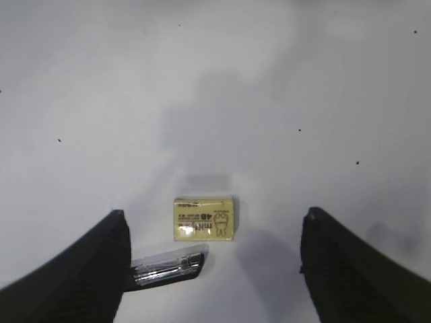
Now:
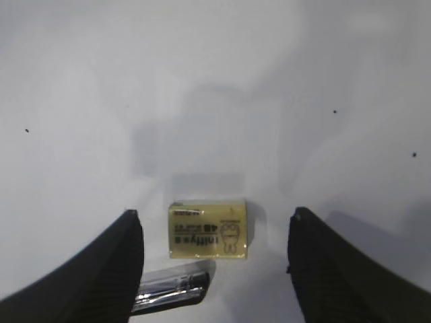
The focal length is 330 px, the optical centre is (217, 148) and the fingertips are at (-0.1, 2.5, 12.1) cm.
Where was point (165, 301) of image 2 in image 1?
[169, 276]
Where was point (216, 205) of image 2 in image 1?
[210, 199]
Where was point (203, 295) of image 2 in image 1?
[199, 270]
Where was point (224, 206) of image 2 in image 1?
[217, 200]
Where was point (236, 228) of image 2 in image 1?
[226, 216]
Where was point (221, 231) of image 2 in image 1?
[214, 219]
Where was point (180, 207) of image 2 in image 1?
[183, 201]
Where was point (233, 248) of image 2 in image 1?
[223, 232]
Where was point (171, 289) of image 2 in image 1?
[174, 266]
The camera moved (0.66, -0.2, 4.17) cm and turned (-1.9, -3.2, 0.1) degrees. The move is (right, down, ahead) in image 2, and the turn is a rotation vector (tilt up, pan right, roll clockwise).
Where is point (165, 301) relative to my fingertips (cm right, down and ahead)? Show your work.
Match in image 1: (169, 276)
Lens distortion: small
With the camera's turn undone = (169, 276) rotated by (1.9, 3.2, -0.1) degrees = (188, 263)
Disparity in y = 263 - 301 = -38 px
Pixels from centre = 263 - 148 = 115 px
Depth = (focal length * move down - pixels from centre * move ahead) / disparity = (330 * (-0.2) - 115 * 4.17) / (-38) = (-66 - 479.55) / (-38) = -545.55 / (-38) = 14.4 cm
Right of the camera = (x - centre x) * depth / focal length = (165 - 217) * 14.4 / 330 = -2.3 cm
Down from the camera = (y - centre y) * depth / focal length = (301 - 148) * 14.4 / 330 = 6.7 cm
Offset = (right, down, depth) - fingertips = (-2.3, 6.7, 14.4) - (-0.1, 2.5, 12.1) = (-2.2, 4.2, 2.3) cm
Between the fingers? no
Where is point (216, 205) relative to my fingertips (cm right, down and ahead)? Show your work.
Match in image 1: (210, 199)
Lens distortion: small
With the camera's turn undone = (210, 199) rotated by (1.9, 3.2, -0.1) degrees = (229, 188)
Disparity in y = 188 - 205 = -17 px
Pixels from centre = 188 - 148 = 40 px
Depth = (focal length * move down - pixels from centre * move ahead) / disparity = (330 * (-0.2) - 40 * 4.17) / (-17) = (-66 - 166.8) / (-17) = -232.8 / (-17) = 13.7 cm
Right of the camera = (x - centre x) * depth / focal length = (216 - 217) * 13.7 / 330 = 0.0 cm
Down from the camera = (y - centre y) * depth / focal length = (205 - 148) * 13.7 / 330 = 2.4 cm
Offset = (right, down, depth) - fingertips = (0.0, 2.4, 13.7) - (-0.1, 2.5, 12.1) = (0.1, -0.1, 1.6) cm
Between the fingers? no
